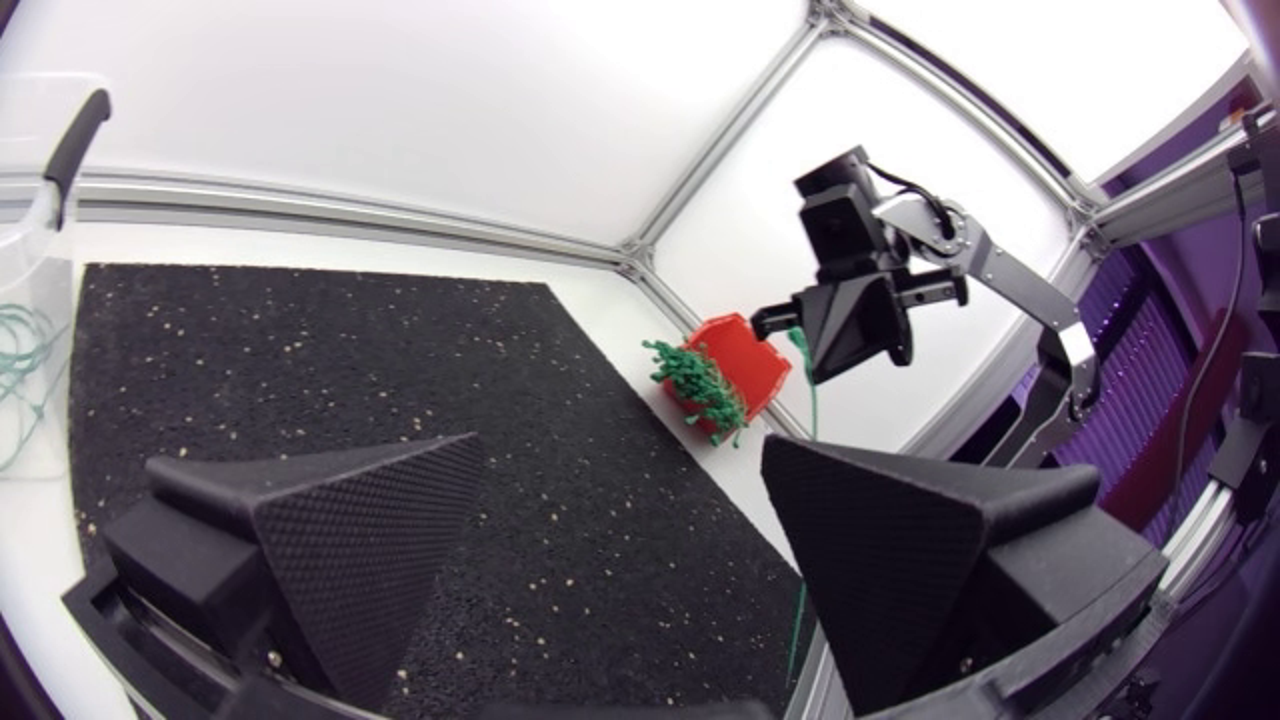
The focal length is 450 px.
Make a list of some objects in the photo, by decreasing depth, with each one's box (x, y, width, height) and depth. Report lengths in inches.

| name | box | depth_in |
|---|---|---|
| red plastic bin | [664, 314, 128, 122] | 30.1 |
| green plastic cord | [642, 340, 104, 108] | 21.1 |
| black speckled rubber mat | [70, 266, 728, 452] | 12.9 |

